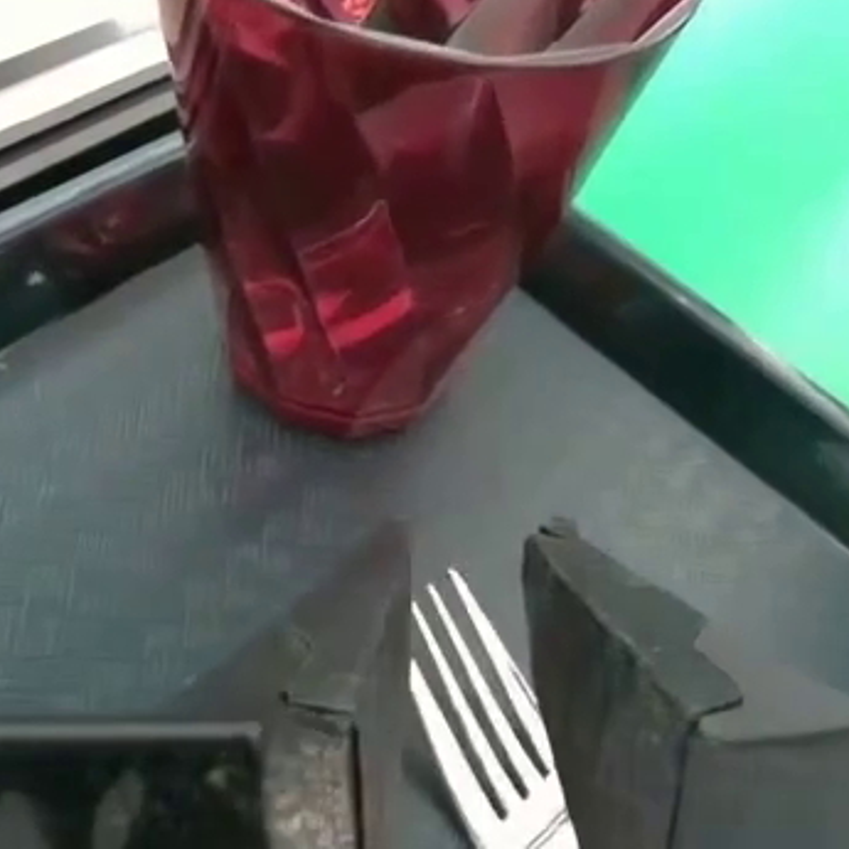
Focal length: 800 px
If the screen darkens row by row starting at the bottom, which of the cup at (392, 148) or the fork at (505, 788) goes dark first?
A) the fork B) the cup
A
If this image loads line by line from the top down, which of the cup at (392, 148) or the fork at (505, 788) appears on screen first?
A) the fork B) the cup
B
